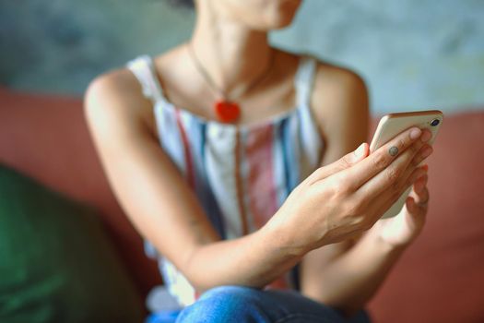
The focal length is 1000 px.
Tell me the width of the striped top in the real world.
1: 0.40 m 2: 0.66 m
1
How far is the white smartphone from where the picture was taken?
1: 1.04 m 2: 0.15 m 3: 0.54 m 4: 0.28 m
1
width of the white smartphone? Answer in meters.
0.06 m
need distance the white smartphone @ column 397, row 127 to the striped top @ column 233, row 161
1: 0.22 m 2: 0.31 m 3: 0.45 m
3
